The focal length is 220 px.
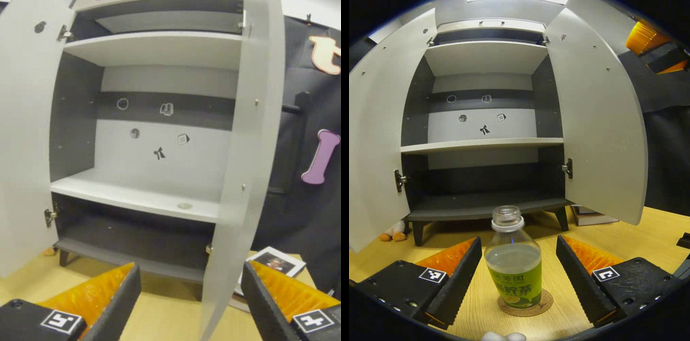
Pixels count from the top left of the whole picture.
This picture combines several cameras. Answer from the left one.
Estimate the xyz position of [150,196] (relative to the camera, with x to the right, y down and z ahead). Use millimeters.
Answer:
(-54, 79, 584)

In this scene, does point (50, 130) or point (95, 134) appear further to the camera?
point (95, 134)

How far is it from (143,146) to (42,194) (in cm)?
36.7

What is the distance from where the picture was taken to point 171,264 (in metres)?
0.617

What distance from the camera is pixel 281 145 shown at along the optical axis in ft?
2.790

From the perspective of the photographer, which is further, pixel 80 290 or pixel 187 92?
pixel 187 92

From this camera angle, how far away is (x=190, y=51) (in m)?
0.483

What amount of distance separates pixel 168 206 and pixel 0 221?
0.427m

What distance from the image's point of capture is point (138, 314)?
470 mm

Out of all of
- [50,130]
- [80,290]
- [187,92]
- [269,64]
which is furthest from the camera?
[187,92]

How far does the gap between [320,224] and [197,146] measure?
2.600ft

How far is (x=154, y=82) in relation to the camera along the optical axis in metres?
0.660

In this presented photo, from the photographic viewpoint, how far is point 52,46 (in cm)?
41.3

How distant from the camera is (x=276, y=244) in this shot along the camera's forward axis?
96.1cm

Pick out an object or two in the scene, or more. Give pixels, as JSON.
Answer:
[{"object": "book", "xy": [274, 263]}]

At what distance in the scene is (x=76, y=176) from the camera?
0.673 metres

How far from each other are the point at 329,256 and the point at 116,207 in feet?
3.735

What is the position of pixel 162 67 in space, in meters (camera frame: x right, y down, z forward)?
(-0.032, -0.385, 0.643)
